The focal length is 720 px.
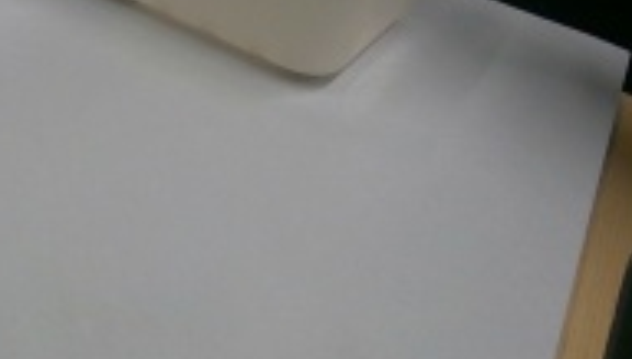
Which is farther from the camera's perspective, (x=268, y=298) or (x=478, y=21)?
(x=478, y=21)

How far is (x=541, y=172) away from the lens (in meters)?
0.332

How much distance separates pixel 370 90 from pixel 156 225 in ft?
0.497

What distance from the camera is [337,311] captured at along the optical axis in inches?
8.78

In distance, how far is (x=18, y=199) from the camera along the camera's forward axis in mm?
217

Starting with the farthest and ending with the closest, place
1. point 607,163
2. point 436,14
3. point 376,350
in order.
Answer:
point 436,14 → point 607,163 → point 376,350

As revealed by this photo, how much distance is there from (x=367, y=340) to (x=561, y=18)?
0.371 metres

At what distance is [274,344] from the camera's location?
203 mm

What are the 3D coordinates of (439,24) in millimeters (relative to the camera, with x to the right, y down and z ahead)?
(67, -87, 435)

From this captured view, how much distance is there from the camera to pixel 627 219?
0.354 meters

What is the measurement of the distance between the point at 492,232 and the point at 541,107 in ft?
0.407

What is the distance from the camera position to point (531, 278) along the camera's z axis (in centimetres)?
26.8

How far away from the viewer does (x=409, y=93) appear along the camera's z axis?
355 mm

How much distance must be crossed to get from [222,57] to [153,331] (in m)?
0.169

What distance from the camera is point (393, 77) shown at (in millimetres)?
365

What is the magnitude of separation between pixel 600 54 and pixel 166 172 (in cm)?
31.6

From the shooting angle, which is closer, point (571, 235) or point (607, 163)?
point (571, 235)

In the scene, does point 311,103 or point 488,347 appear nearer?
point 488,347

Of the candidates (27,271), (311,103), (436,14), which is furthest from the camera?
(436,14)

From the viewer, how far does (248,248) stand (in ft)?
0.765

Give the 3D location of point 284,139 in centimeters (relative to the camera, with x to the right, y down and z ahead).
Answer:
(-1.3, -1.5, 29.2)

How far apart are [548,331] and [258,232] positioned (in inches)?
3.96

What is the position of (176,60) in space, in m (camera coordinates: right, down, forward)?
(-0.062, -0.052, 0.315)
